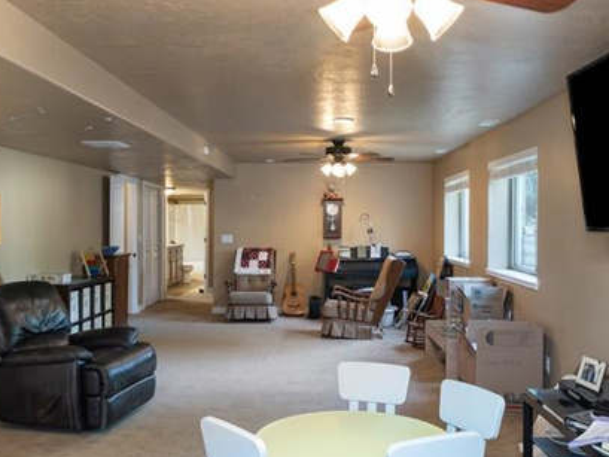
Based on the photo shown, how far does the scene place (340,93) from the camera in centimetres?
485

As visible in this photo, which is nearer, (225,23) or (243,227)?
(225,23)

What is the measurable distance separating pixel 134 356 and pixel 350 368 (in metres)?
2.08

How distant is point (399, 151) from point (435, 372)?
315 cm

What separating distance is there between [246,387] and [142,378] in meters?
1.03

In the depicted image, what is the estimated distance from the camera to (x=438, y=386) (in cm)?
573

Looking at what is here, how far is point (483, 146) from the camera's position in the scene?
7.14 metres

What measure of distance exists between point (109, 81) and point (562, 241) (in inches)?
127

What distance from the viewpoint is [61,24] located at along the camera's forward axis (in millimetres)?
3189

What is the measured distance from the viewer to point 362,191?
10158 millimetres

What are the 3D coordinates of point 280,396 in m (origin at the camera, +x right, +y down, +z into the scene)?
(-0.19, 1.33, 5.37)

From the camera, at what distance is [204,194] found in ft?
50.7

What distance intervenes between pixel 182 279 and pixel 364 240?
6310 millimetres

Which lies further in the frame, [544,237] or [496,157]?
[496,157]

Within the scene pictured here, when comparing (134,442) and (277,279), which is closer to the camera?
(134,442)

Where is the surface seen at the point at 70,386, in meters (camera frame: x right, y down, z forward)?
(-1.51, 1.03, 4.40)

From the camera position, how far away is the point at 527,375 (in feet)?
16.5

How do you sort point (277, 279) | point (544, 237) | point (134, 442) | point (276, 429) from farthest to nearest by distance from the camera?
point (277, 279), point (544, 237), point (134, 442), point (276, 429)

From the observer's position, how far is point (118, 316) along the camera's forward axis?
8.15 metres

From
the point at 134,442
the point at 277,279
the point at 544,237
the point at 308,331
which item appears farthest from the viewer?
the point at 277,279

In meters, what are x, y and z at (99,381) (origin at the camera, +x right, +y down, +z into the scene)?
(-1.33, 1.00, 4.41)

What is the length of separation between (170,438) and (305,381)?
5.79 feet

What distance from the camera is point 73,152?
6420 millimetres
